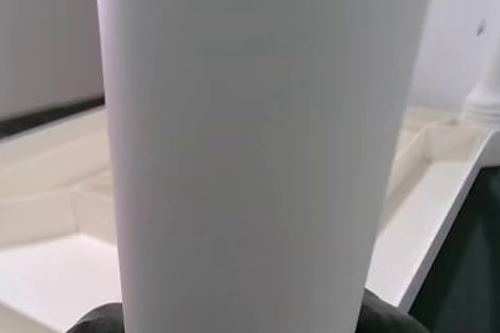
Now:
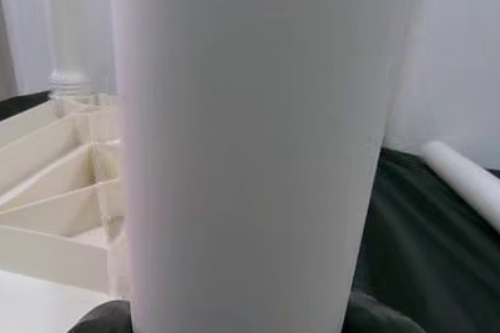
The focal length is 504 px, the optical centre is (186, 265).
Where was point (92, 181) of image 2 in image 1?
hidden
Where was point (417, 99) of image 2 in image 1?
out of view
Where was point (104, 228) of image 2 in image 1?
hidden
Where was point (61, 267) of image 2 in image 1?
hidden
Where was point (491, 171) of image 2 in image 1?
out of view
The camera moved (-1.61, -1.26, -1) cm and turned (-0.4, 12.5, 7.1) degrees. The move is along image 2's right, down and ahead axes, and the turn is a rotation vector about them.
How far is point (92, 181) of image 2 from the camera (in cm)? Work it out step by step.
Same point in image 1: hidden, so can't triangulate
Depth by eye: about 46.4 cm
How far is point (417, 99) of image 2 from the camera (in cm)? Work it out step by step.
Same point in image 1: out of view, so can't triangulate
Depth by eye: about 47.8 cm
